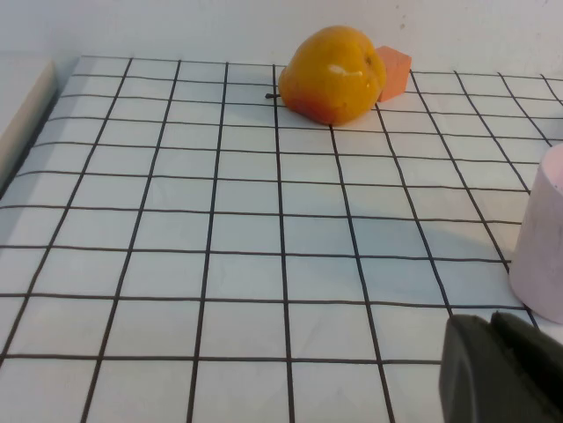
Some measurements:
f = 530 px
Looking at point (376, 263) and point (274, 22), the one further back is point (274, 22).
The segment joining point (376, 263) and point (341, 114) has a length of 16.5 cm.
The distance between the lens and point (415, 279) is 34.7 cm.
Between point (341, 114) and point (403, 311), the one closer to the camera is point (403, 311).
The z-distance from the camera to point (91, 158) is 42.3 cm.
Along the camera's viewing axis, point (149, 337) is 29.7 cm out.
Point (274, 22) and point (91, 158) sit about 24.3 cm from each other.
